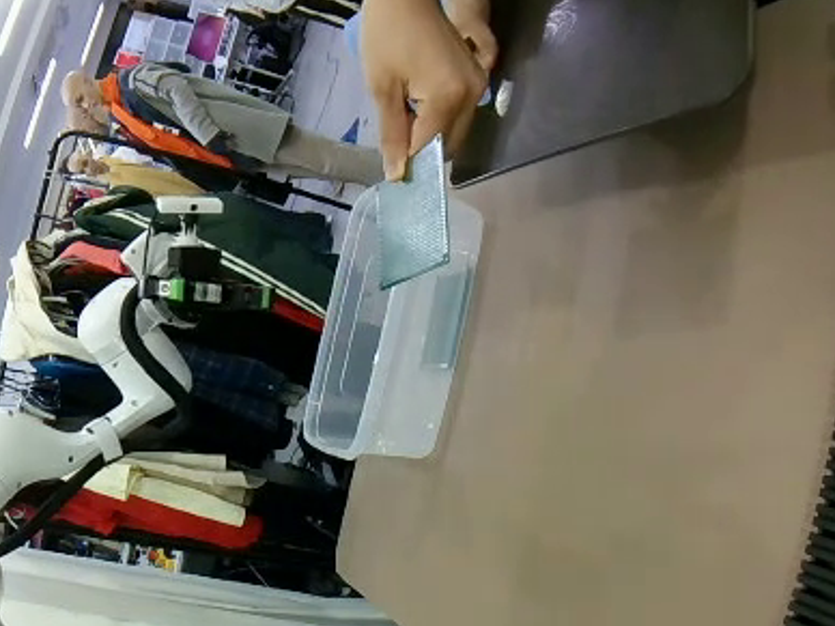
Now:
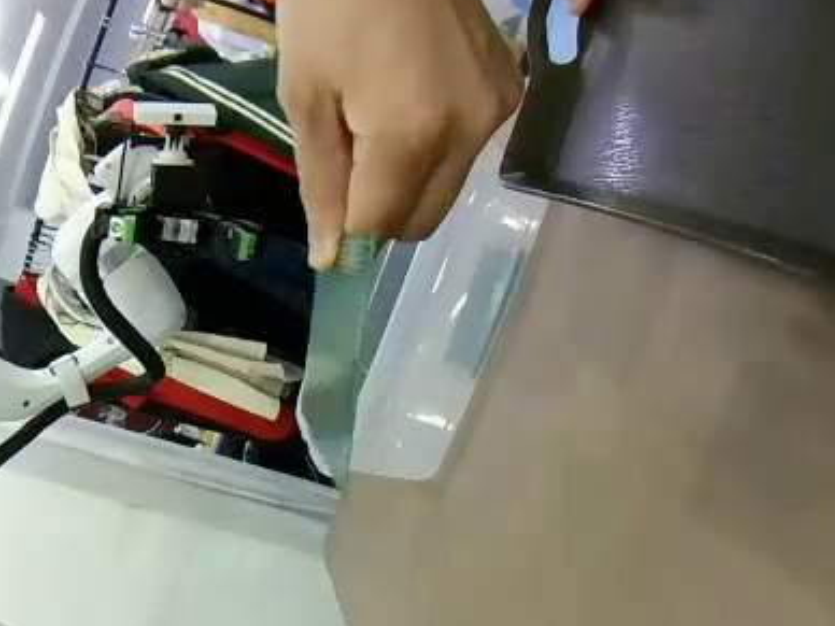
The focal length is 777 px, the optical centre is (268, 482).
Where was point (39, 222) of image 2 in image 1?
[3, 365]
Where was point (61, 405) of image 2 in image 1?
[99, 459]
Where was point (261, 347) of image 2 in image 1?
[221, 459]
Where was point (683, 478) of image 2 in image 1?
[627, 349]
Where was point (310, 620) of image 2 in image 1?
out of view
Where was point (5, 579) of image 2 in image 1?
out of view
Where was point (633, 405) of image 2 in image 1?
[580, 326]
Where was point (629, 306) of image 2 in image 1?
[561, 269]
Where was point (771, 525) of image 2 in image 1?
[692, 341]
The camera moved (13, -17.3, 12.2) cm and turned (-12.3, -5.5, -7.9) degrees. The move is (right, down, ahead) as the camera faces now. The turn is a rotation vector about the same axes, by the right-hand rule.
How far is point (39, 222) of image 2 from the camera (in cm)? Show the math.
In image 1: (3, 365)
Lens distortion: too large to triangulate
Depth by eye ≈ 185.6 cm
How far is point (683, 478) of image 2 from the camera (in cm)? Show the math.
In image 1: (627, 349)
Lens distortion: too large to triangulate
Depth by eye ≈ 37.9 cm
